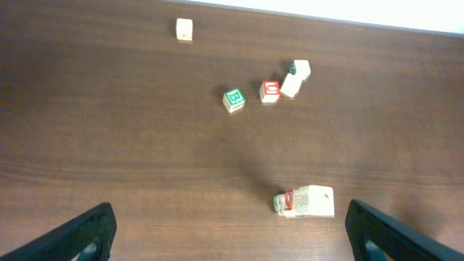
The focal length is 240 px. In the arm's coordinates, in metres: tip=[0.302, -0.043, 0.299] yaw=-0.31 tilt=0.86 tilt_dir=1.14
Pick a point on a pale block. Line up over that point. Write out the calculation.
Pale block: pixel (270, 90)
Going straight down, the gripper lands at: (203, 224)
Gap right in the picture ≈ 0.113 m
Gap up in the picture ≈ 0.241 m
Picture right, in the arm's axes = (cos(yaw), sin(yaw)) = (cos(-0.31), sin(-0.31)) = (0.952, -0.305)
Picture up, in the arm's axes = (-sin(yaw), cos(yaw)) = (0.305, 0.952)
Move = gap right × picture right + gap up × picture up = 0.113 × (0.952, -0.305) + 0.241 × (0.305, 0.952) = (0.181, 0.195) m
New position = tip + move = (0.302, -0.043) + (0.181, 0.195) = (0.483, 0.152) m
Distance to move = √(0.181² + 0.195²) = 0.266 m
Lined up to begin with (within 0.02 m)? 0.266 ≥ 0.02, so no
